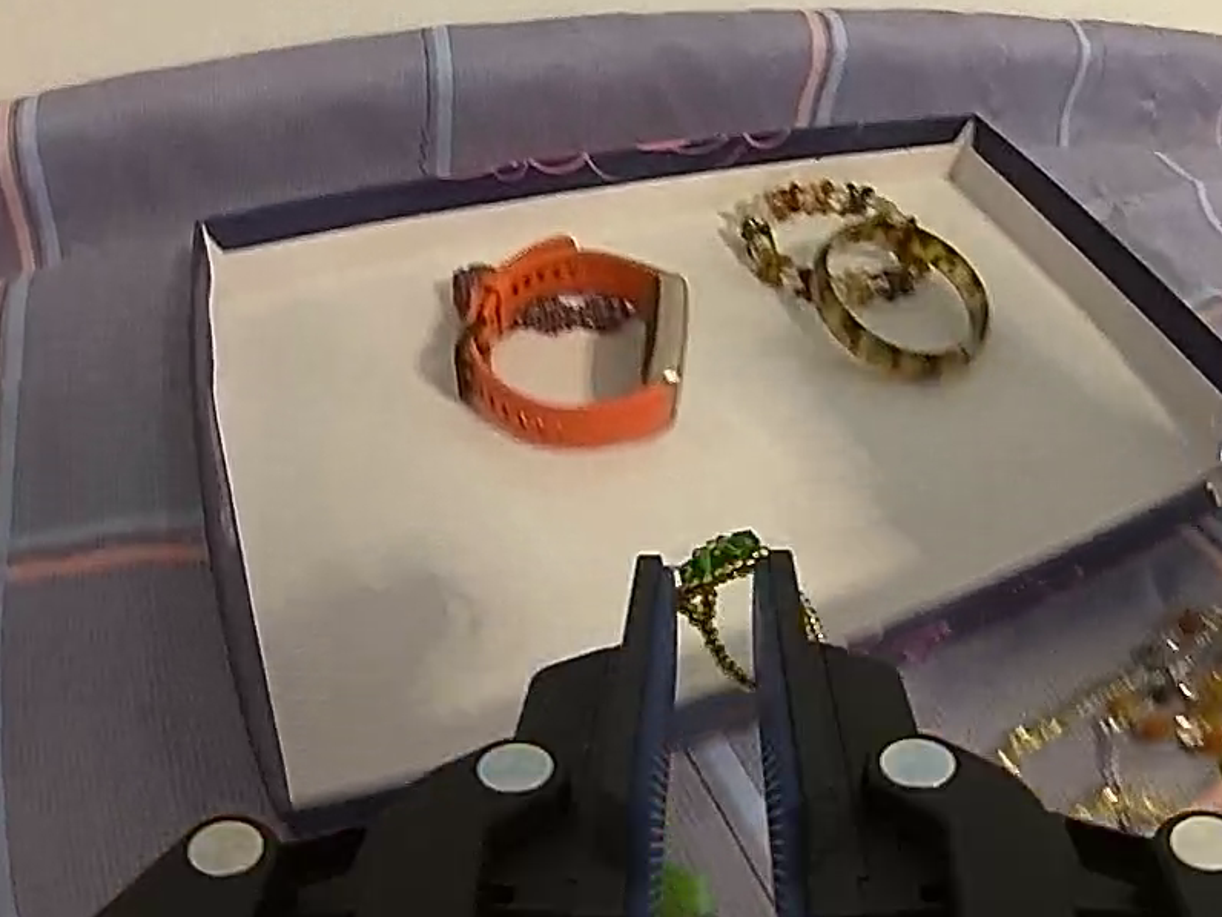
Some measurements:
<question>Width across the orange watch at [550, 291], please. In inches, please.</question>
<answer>2.4 in</answer>
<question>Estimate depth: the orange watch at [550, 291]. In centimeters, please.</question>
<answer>28.4 cm</answer>
